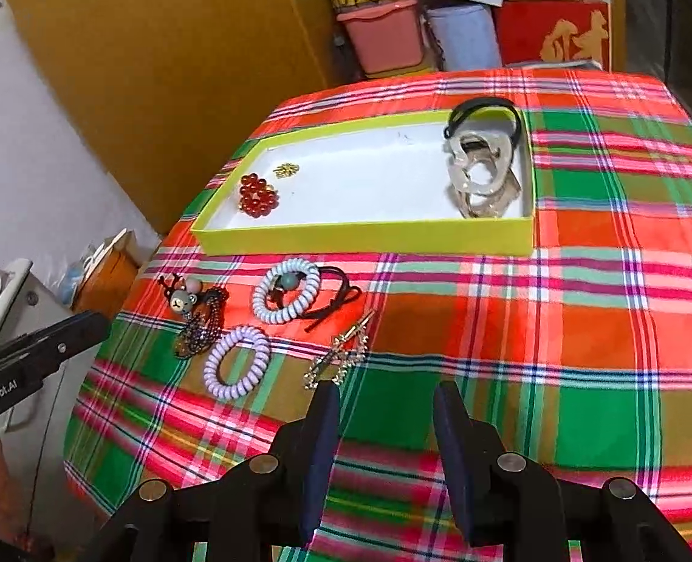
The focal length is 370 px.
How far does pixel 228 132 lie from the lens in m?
0.927

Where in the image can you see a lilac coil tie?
(236,361)

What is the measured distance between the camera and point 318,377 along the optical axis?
21.7cm

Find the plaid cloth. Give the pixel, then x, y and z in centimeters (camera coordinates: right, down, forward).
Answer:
(599, 329), at (14.1, 2.6, 17.2)

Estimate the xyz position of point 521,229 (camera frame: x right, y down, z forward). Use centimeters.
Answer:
(10.3, -3.1, 20.4)

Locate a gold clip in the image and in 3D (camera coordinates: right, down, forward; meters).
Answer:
[339,358], at (-0.004, 0.046, 0.221)

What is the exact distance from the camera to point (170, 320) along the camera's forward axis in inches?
11.88

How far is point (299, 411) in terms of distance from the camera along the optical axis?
207 millimetres

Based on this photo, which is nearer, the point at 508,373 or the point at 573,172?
the point at 508,373

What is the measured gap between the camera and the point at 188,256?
354 millimetres

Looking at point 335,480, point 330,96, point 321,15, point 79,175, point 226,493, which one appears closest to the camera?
point 226,493

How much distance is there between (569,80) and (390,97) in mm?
230

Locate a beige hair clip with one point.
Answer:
(481, 172)

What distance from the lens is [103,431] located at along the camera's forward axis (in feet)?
0.824

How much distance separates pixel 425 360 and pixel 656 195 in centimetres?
22.3

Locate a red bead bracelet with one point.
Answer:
[257, 194]

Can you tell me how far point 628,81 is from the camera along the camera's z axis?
31.8cm

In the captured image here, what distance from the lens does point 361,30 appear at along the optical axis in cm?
86.5

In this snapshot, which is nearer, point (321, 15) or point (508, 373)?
point (508, 373)

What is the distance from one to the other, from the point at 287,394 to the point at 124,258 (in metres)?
0.912

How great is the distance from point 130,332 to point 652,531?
0.383 meters

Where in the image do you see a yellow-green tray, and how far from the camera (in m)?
(363, 242), 0.258 m

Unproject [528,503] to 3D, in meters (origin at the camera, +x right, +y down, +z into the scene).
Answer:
(0.035, 0.044, 0.058)
